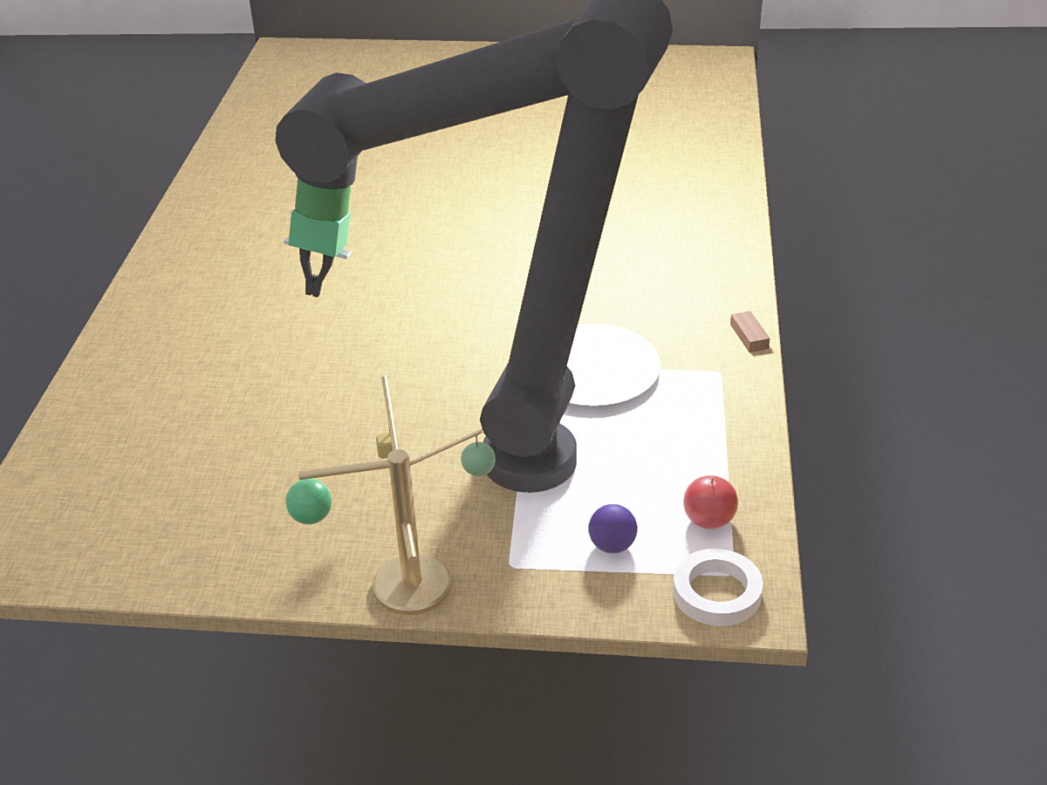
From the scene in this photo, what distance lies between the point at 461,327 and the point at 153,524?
2.033 feet

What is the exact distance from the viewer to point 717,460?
195.4 centimetres

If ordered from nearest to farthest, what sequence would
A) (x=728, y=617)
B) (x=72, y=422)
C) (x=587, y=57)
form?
1. (x=587, y=57)
2. (x=728, y=617)
3. (x=72, y=422)

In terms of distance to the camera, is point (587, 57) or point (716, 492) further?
point (716, 492)

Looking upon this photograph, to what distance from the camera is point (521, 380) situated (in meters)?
1.82

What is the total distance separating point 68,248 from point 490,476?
253.2 centimetres

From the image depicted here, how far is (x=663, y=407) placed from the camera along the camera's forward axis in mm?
2053

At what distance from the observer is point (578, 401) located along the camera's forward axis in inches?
80.49

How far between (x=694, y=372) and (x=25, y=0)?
4045mm

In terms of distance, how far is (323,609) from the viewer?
1.74m

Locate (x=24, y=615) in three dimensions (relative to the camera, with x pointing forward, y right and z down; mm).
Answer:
(1773, -659, 295)

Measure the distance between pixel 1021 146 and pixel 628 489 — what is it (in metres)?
3.02

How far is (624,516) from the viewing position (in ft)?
5.83

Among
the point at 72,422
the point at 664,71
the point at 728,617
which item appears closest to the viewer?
the point at 728,617

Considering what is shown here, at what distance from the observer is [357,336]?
87.37 inches

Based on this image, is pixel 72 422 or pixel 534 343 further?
pixel 72 422

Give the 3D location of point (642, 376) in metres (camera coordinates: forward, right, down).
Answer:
(2.097, 0.186, -0.025)

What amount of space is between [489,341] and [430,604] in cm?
59.3

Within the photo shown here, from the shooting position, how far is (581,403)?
2040 millimetres

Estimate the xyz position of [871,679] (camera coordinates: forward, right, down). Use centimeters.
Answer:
(267.1, 69.2, 57.1)

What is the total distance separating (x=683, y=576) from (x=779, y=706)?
1.00 meters

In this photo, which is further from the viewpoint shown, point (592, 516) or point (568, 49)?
point (592, 516)

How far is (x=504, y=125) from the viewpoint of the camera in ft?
9.18
